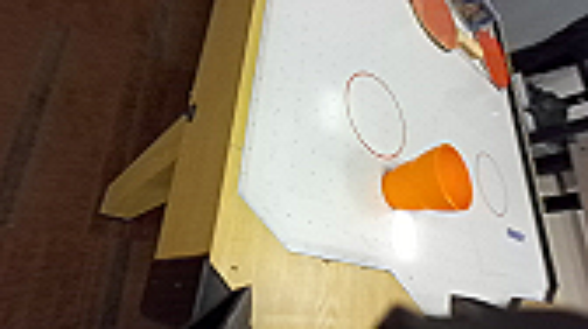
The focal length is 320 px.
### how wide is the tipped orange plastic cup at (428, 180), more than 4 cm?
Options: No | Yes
Yes

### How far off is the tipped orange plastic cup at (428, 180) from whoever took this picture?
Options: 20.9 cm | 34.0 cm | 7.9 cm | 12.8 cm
34.0 cm

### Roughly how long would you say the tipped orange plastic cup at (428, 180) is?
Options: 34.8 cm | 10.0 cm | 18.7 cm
10.0 cm

